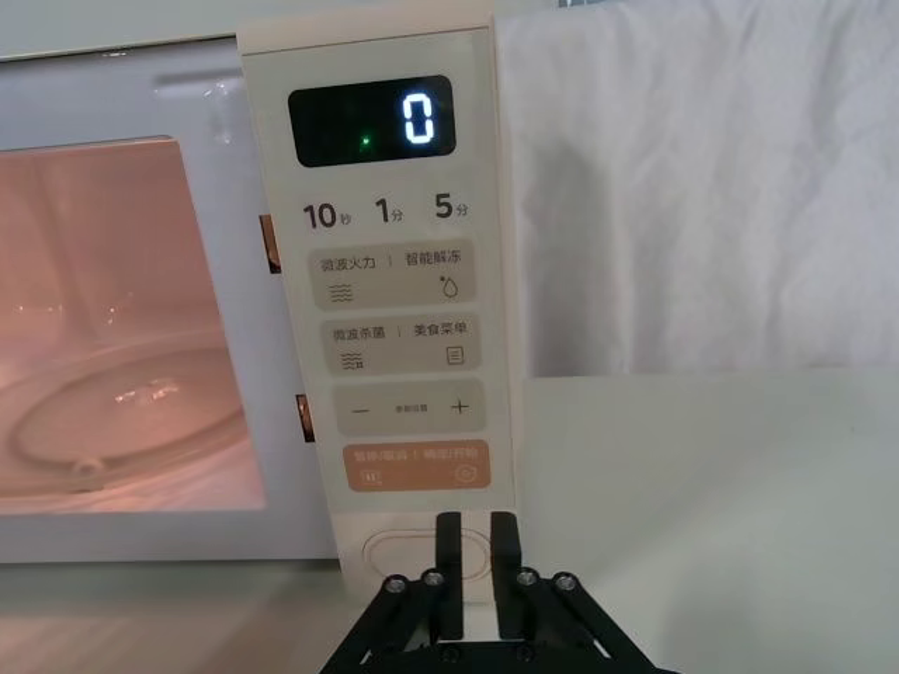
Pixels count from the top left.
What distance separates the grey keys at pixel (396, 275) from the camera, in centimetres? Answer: 19.5 centimetres.
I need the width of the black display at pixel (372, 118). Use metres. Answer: 0.024 metres.
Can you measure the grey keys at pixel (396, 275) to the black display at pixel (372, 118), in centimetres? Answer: 5.2 centimetres.
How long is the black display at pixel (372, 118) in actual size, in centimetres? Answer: 5.2 centimetres.
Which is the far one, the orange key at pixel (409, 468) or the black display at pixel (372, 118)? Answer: The orange key.
